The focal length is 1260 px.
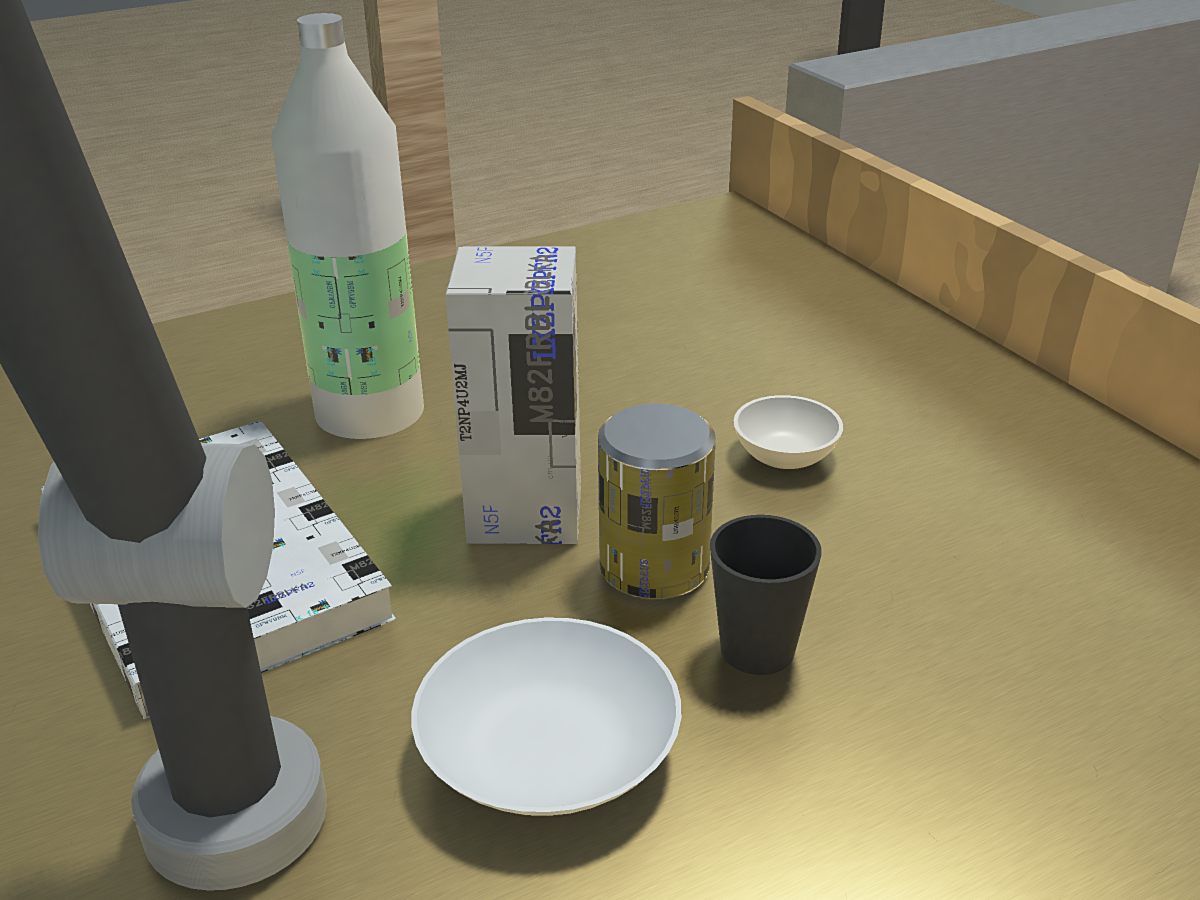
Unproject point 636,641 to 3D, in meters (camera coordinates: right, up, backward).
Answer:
(0.021, -0.112, -0.741)

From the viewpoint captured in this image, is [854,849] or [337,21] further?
[337,21]

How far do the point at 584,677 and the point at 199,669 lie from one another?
0.24 metres

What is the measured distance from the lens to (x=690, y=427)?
2.606ft

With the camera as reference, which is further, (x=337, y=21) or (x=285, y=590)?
(x=337, y=21)

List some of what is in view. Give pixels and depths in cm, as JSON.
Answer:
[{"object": "cup", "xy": [762, 605], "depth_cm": 72.5}, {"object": "can", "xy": [655, 500], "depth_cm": 77.6}]

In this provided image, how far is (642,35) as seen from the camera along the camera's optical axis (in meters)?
4.36

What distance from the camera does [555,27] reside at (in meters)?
4.46

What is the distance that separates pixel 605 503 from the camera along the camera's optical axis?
80.1cm

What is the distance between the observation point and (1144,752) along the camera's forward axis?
70.9cm

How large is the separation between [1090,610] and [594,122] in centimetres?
299.6

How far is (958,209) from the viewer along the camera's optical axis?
1111 millimetres

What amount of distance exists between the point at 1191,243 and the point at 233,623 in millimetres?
2790

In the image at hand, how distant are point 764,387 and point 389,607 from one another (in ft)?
1.30

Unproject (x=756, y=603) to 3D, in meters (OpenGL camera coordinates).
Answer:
(0.090, -0.088, -0.725)

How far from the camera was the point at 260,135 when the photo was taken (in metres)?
3.54

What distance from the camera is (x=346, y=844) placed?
0.66 metres

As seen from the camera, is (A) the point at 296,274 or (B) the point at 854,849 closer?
(B) the point at 854,849
